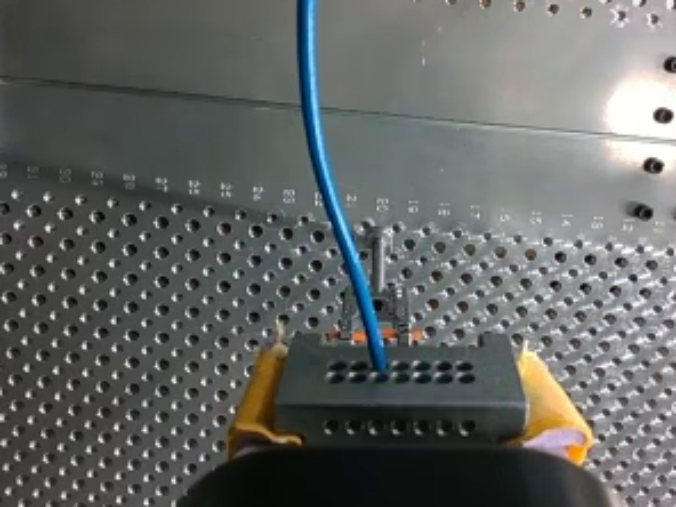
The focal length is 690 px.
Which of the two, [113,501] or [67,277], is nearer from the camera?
[67,277]

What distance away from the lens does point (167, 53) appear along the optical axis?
0.42 meters

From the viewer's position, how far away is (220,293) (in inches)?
18.22

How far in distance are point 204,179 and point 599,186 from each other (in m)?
0.25

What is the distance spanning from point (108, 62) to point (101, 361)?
0.20 metres

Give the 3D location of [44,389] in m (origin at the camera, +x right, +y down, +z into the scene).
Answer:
(-0.201, 0.094, 0.490)

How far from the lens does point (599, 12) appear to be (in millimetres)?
400

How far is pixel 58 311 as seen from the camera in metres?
0.47

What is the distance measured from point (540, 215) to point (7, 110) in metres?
0.34

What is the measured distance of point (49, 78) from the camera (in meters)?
0.43

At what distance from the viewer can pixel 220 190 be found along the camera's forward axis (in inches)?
17.48

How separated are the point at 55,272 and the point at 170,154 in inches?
4.40

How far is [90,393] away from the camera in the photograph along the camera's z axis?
489mm

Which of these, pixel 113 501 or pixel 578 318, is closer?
pixel 578 318

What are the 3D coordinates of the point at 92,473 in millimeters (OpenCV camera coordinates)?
(-177, 160, 510)

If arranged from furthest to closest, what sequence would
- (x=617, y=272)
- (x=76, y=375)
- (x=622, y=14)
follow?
(x=76, y=375), (x=617, y=272), (x=622, y=14)

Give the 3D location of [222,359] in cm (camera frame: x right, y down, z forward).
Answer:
(-7.9, 7.3, 47.6)

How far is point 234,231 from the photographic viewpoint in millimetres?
451

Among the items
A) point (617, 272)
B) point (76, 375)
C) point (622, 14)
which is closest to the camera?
point (622, 14)

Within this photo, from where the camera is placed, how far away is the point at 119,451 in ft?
1.65

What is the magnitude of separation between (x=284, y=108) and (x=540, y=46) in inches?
6.25

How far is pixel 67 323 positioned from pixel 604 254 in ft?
1.18

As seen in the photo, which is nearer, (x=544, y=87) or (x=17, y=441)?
(x=544, y=87)
